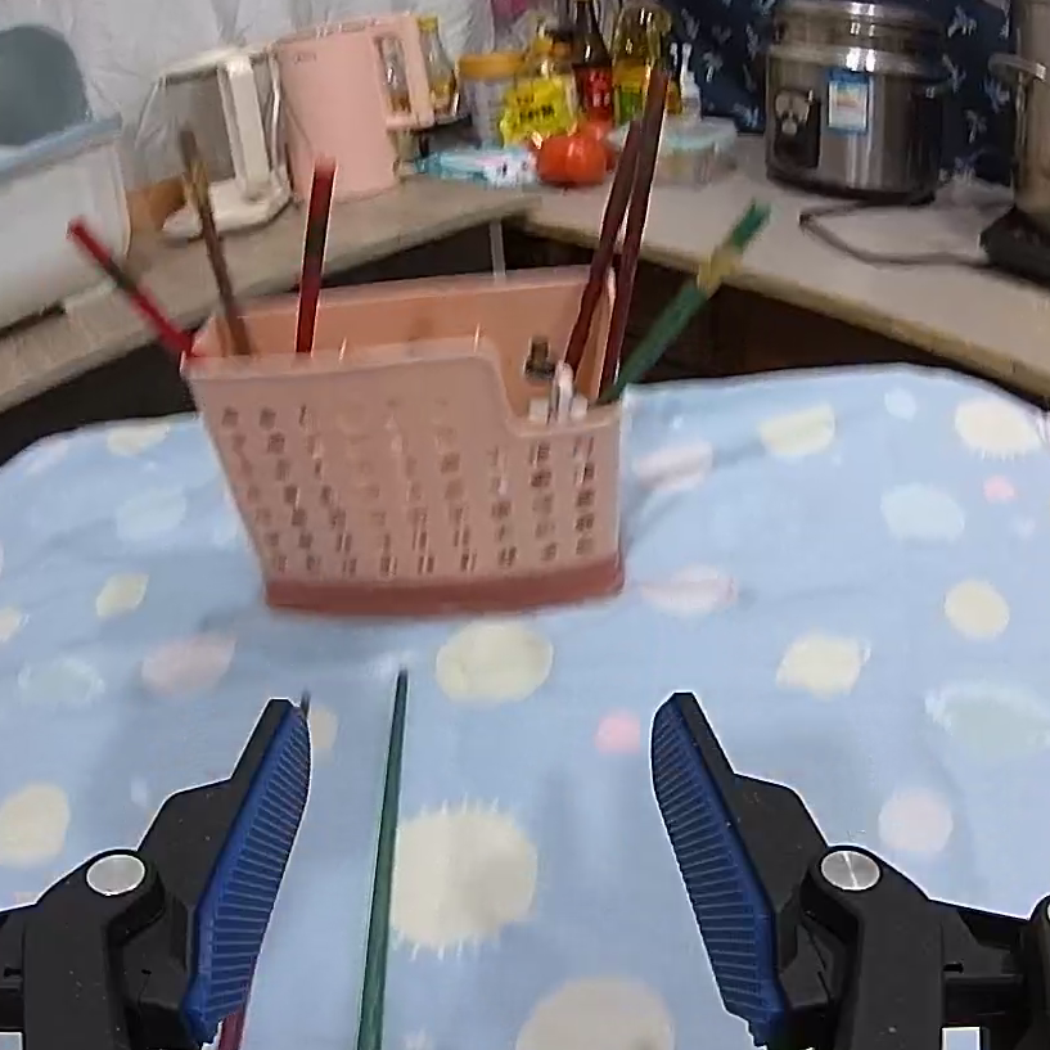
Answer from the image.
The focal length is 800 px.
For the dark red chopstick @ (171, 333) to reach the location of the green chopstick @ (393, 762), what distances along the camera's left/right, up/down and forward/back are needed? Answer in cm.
right: 9.4, down: 18.0, forward: 1.2
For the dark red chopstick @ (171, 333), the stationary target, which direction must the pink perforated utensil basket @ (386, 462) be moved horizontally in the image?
left
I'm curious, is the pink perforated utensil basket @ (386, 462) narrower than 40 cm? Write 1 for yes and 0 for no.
1
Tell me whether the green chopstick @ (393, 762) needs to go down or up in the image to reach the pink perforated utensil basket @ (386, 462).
up
